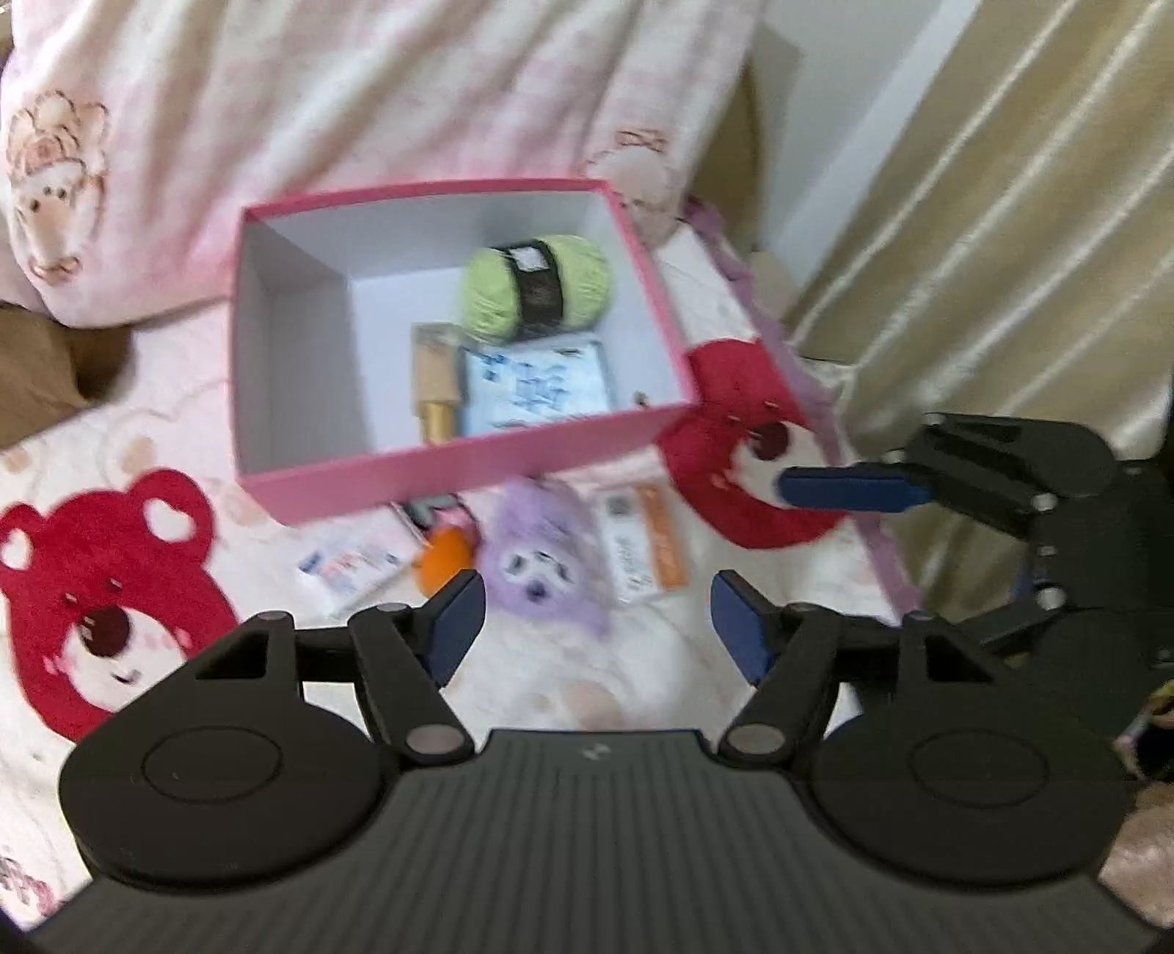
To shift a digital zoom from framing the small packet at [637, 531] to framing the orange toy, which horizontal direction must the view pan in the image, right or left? left
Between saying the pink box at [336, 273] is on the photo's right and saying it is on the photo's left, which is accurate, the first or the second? the second
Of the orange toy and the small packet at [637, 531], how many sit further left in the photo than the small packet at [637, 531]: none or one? one
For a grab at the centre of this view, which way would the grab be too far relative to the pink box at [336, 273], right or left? right
